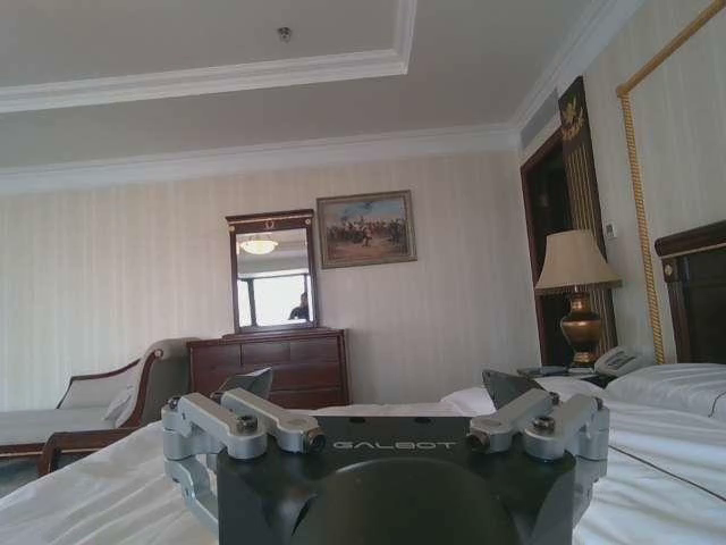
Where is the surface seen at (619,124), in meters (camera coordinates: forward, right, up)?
(2.166, 1.282, 0.743)

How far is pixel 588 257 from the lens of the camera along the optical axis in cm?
221.1

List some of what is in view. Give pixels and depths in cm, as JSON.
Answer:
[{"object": "ceiling moulding", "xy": [228, 80], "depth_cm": 274.5}]

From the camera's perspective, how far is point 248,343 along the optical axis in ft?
10.20

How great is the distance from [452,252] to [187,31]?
2.34m

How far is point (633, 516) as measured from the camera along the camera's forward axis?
55.6cm

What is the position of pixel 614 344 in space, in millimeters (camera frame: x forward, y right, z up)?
(2343, 1355, -366)

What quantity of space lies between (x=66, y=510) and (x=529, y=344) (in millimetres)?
3246

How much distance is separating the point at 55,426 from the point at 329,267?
7.118 feet

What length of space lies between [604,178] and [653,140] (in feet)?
1.42

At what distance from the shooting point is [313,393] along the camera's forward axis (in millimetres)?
3056

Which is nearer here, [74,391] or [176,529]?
[176,529]

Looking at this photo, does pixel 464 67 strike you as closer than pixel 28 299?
Yes

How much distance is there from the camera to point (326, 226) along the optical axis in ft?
11.84

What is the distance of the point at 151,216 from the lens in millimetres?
3662

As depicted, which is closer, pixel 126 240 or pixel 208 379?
pixel 208 379

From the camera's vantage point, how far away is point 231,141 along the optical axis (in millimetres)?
3504

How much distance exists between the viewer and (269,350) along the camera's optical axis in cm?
309.7
